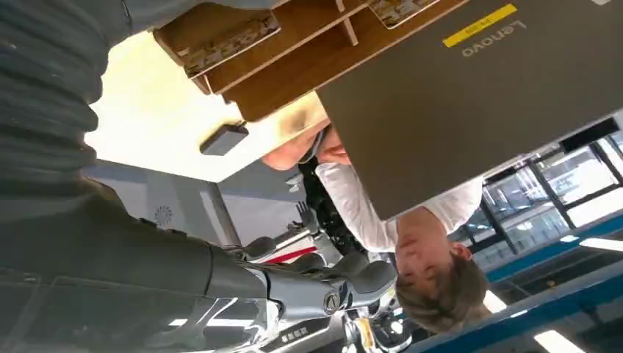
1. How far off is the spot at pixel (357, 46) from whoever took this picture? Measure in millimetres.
222
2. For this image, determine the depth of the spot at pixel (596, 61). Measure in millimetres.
268
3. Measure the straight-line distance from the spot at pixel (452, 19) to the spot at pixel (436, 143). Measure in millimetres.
145
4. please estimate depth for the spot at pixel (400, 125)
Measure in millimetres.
308
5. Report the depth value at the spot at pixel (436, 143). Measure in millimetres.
290
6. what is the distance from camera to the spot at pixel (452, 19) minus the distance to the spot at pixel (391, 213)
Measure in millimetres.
49
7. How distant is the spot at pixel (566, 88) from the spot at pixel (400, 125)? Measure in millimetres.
139
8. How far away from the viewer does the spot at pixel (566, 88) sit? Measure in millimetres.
269
